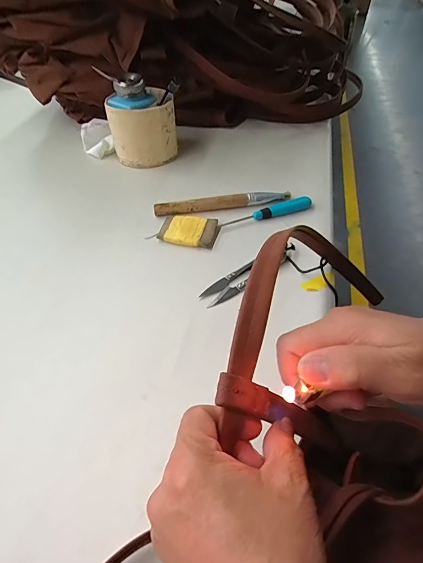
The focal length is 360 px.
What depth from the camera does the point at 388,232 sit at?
1.46m

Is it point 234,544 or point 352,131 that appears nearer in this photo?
point 234,544

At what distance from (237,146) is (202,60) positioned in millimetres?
126

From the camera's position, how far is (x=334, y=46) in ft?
1.82

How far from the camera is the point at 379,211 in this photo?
1.56 m

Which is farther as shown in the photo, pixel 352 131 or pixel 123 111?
pixel 352 131

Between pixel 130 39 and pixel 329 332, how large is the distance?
1.651 ft

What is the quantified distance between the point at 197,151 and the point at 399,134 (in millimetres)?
1991

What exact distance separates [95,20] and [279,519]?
583 mm

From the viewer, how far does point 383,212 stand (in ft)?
5.12

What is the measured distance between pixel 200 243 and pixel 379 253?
3.943 ft

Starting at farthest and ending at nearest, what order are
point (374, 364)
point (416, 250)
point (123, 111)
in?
point (416, 250) → point (123, 111) → point (374, 364)

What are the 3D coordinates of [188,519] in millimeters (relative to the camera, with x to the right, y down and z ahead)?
(-9, 96, 144)

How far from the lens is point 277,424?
0.655 feet

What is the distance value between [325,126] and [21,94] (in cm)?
56.2

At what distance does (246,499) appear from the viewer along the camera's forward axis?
146mm

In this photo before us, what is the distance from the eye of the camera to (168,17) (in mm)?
467

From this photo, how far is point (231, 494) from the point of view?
0.479ft

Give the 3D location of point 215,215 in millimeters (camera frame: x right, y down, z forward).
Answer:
(5, -79, 426)

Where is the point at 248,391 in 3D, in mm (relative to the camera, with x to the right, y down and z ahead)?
(20, 59, 191)

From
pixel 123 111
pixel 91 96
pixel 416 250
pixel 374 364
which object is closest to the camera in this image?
pixel 374 364

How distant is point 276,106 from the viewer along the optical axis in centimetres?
55.2

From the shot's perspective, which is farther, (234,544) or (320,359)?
(320,359)
